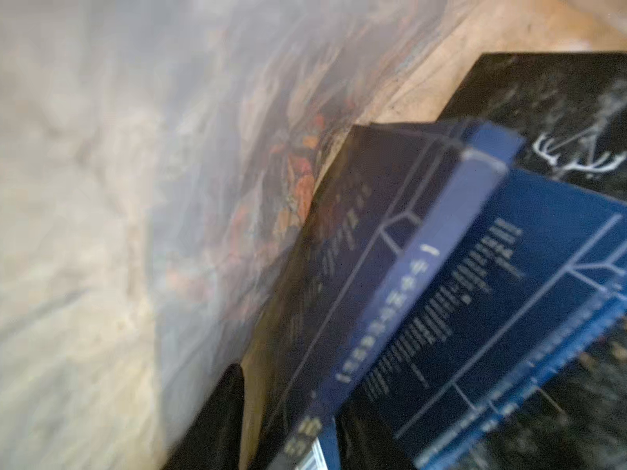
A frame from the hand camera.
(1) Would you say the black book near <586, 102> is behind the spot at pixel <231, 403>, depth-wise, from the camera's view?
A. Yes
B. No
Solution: A.
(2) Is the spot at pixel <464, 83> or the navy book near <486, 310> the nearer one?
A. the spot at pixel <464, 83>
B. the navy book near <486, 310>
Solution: B.
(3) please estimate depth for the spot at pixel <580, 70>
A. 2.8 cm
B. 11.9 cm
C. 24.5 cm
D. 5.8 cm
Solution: B.
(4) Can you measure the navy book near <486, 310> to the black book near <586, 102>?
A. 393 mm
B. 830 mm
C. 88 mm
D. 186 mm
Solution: C.
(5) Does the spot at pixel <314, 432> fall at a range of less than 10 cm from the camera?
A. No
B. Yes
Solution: B.
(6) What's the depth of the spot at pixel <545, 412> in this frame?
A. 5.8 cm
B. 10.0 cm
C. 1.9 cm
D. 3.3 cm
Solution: B.
